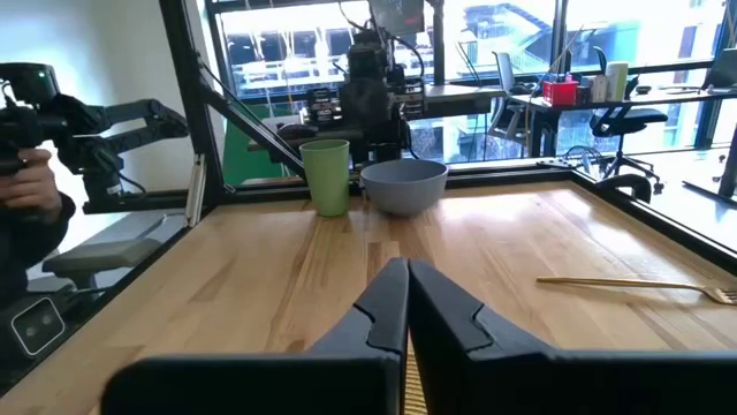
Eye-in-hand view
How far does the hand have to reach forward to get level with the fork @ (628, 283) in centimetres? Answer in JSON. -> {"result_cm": 25.5}
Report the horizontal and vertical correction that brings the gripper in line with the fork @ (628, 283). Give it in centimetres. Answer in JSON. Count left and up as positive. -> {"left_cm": -26.4, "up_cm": -16.1}
